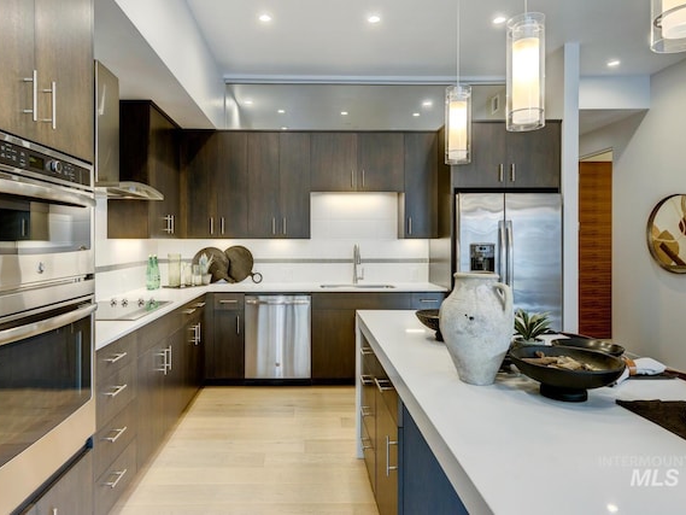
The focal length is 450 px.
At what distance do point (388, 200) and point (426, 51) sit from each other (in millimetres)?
1483

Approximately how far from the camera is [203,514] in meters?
2.23

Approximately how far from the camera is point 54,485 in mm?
1434

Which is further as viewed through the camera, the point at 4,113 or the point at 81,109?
the point at 81,109

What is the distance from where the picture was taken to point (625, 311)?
212 inches

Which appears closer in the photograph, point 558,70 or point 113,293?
point 113,293

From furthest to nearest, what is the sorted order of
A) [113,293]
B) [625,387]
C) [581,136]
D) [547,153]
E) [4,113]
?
[581,136] > [547,153] > [113,293] > [625,387] > [4,113]

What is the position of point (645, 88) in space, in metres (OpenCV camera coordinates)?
(3.24, -1.81, 4.89)

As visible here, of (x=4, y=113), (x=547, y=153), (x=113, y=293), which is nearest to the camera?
(x=4, y=113)

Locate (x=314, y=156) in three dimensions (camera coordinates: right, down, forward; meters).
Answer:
(-0.29, -1.01, 4.45)

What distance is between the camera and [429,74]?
457cm

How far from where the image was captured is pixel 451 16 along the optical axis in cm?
342

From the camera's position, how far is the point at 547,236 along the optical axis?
4041mm

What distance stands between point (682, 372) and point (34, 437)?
542 centimetres

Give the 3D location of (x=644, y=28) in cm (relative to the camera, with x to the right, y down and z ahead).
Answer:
(246, -187, 373)

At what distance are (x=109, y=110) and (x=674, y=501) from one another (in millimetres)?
2812

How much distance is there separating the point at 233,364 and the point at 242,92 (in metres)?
2.73

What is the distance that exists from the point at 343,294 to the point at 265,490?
2.06 metres

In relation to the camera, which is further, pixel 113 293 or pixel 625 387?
pixel 113 293

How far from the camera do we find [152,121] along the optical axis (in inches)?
139

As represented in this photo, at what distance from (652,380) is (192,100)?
10.9 feet

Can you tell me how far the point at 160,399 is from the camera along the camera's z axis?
2.86 m

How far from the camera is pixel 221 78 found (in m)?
4.38
